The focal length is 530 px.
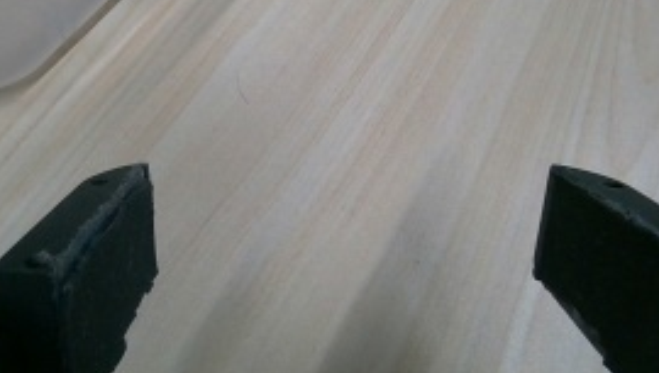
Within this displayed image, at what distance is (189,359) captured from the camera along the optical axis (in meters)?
0.125

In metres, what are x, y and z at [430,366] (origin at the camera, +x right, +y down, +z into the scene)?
(0.024, 0.043, 0.131)

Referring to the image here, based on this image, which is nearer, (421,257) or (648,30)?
(421,257)

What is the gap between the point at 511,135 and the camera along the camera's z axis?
16.1 cm

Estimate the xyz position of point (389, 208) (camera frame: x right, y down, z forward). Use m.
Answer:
(0.016, 0.006, 0.147)

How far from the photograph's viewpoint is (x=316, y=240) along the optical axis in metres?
0.141

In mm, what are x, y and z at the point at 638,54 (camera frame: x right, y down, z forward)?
(104, -44, 181)

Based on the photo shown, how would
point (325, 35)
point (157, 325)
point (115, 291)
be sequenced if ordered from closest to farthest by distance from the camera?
point (115, 291), point (157, 325), point (325, 35)

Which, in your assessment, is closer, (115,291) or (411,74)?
(115,291)

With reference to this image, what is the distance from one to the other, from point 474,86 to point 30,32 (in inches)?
5.05

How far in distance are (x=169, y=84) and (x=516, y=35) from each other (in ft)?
0.375

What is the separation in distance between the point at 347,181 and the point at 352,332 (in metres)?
0.041

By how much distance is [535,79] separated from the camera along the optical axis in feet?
0.562

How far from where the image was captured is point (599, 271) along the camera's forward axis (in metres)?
0.084

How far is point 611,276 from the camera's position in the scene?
0.081 metres

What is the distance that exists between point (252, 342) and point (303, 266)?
0.89 inches

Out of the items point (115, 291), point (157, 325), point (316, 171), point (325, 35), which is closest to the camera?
point (115, 291)

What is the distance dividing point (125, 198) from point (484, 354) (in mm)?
96

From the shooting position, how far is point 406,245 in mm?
143

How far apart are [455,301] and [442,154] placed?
4.2cm

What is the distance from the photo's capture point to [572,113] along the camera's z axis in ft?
0.550

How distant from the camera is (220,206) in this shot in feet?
0.463

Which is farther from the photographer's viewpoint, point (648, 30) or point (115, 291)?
point (648, 30)
